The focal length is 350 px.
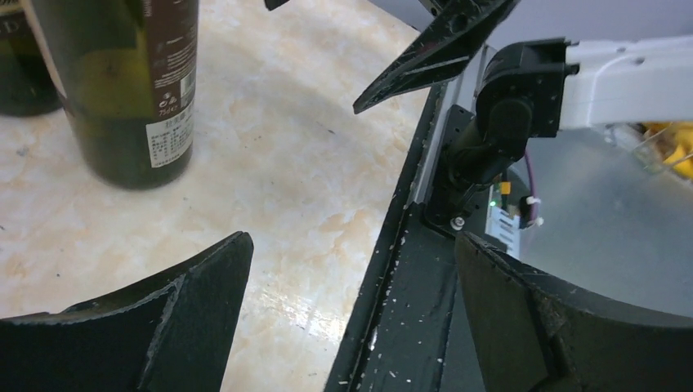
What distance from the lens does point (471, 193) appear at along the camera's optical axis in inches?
14.42

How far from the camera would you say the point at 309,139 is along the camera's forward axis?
35.1cm

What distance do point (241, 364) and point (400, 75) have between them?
21.0 cm

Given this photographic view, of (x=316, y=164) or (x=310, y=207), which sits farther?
(x=316, y=164)

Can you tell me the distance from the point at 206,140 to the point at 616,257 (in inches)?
19.44

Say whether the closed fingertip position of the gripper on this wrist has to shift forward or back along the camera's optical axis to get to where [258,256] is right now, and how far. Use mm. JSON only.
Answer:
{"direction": "forward", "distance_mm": 123}

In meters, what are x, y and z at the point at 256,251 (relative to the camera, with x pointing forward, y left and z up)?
(0.274, 0.074, -0.043)

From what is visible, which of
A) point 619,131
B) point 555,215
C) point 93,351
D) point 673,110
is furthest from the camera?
point 619,131

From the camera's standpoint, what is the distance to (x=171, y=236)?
25.5 cm

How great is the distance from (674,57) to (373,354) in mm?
297

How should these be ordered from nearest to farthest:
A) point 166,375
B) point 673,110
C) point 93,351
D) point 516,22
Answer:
point 93,351 < point 166,375 < point 673,110 < point 516,22

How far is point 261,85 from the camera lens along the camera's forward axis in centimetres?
36.4

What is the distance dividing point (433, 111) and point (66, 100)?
37.8 cm

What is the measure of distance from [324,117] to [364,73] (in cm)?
10.4

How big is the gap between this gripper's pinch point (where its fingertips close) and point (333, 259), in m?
0.151

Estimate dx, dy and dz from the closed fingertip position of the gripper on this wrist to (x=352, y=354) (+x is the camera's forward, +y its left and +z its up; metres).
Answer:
(0.115, 0.000, -0.100)

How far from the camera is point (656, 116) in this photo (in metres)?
0.263

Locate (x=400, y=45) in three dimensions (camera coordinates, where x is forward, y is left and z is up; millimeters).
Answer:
(506, -70, 217)

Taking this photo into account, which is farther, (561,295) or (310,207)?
(310,207)

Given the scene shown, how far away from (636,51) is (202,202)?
0.338 m

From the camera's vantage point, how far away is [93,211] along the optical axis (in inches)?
9.59

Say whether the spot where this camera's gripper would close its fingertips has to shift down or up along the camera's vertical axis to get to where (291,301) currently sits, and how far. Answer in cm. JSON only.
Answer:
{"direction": "down", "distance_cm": 6.0}

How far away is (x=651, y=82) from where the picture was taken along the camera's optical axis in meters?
0.250

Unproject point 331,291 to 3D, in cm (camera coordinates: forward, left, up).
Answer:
(28.0, 1.7, -7.6)

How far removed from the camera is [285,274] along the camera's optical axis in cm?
27.3

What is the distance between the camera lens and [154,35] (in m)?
0.162

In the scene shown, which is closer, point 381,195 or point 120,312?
point 120,312
